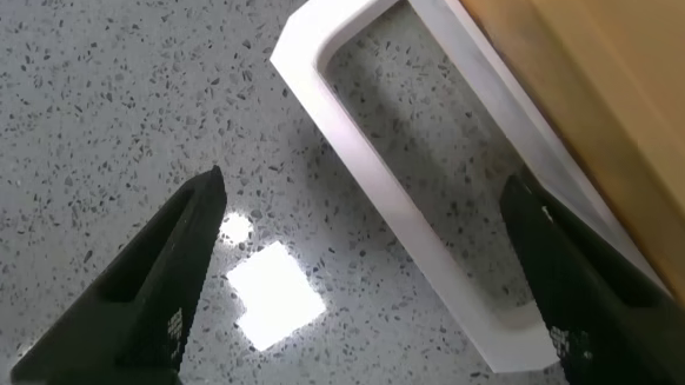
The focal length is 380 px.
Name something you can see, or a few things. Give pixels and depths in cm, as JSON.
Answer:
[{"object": "box", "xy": [619, 83], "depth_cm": 8.6}]

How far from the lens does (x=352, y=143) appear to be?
13.0cm

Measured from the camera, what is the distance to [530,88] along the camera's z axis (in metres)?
0.108

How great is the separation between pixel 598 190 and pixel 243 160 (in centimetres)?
13.8

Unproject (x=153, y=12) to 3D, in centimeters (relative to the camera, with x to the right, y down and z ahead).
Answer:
(-8.8, -8.4, 17.8)

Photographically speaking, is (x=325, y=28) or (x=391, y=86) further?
(x=391, y=86)

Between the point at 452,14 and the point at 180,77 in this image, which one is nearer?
the point at 452,14

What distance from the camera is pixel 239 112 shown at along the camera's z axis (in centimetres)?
17.6

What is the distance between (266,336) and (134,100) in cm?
12.9

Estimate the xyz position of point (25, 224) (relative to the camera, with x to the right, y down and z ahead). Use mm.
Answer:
(-164, 16, 191)

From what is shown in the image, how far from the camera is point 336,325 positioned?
6.97 inches

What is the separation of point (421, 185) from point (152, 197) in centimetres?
12.8

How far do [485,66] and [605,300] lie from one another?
0.073 meters

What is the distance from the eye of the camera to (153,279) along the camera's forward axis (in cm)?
7.8

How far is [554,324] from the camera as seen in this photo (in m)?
0.093

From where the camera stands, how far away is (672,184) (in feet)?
0.283

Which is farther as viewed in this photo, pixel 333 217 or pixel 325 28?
pixel 333 217

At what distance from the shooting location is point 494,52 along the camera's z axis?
112 millimetres
